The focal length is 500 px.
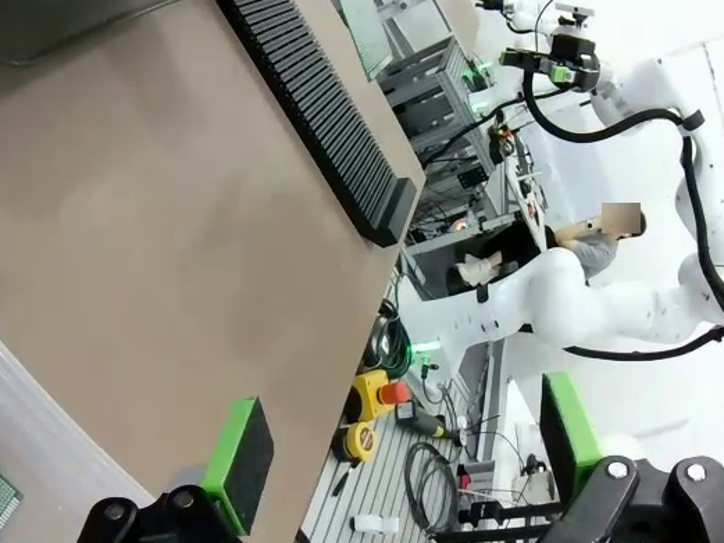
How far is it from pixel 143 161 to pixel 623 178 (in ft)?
13.20

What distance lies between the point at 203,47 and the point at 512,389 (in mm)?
1170

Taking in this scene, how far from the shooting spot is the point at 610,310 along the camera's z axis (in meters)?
0.87

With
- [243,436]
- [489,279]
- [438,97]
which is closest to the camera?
[243,436]

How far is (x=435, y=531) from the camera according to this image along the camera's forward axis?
98.9cm

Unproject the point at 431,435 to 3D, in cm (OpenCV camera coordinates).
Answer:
(15.1, 35.7, 105.3)

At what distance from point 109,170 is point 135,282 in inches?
4.09

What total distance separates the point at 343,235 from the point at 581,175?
2131mm

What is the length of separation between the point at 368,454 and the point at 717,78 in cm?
454.4

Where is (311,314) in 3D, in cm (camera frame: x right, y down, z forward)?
(-6.1, 5.3, 61.2)

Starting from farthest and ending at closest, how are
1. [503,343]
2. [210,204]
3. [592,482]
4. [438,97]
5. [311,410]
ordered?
[503,343] → [438,97] → [311,410] → [210,204] → [592,482]

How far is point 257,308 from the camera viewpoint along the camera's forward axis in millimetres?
531

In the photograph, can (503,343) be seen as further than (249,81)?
Yes

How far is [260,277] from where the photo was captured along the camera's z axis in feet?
1.79

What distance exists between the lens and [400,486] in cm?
93.6

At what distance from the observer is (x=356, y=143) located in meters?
0.79

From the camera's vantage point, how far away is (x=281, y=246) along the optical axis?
59.3 centimetres

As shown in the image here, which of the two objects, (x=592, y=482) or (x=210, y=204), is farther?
(x=210, y=204)

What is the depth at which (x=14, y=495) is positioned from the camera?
25.6 centimetres

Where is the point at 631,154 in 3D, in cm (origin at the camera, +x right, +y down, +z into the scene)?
(214.0, -90.8, 353.1)

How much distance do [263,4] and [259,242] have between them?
373 millimetres

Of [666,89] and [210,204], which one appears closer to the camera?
[210,204]

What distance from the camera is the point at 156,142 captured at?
0.46m
